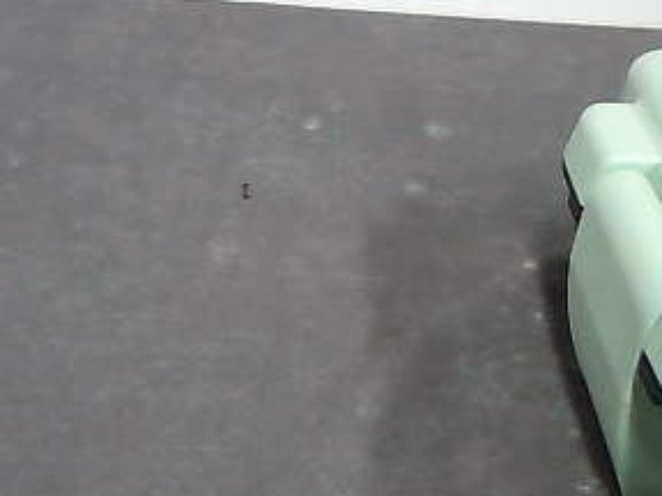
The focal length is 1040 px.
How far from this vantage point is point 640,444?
279 mm

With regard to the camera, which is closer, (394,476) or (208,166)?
(394,476)

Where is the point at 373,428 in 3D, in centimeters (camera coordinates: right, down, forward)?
(1.3, 5.6, 32.3)

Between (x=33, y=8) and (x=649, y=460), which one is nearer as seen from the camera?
(x=649, y=460)

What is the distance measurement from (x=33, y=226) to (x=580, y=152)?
0.707 ft

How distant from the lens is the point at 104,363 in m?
0.346

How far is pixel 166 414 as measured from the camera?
0.325 meters

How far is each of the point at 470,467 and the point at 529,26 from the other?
44.4 cm

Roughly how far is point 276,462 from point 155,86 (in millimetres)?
303

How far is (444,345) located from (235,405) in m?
0.080

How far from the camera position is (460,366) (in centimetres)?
35.5

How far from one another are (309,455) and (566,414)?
0.087m

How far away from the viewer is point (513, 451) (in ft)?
1.038

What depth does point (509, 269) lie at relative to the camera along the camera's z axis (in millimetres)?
413

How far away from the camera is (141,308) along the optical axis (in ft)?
1.230

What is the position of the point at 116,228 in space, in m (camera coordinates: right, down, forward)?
(-0.086, -0.007, 0.425)

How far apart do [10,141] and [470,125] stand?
0.223 m

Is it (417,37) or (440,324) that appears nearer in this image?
(440,324)

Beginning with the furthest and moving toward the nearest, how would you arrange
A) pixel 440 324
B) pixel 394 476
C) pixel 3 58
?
pixel 3 58, pixel 440 324, pixel 394 476

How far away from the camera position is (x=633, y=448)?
28.1 cm

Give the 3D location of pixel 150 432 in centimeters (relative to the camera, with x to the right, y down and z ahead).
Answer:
(-5.5, 5.6, 31.7)

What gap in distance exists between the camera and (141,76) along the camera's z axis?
572mm

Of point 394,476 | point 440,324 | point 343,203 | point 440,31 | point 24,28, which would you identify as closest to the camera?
point 394,476
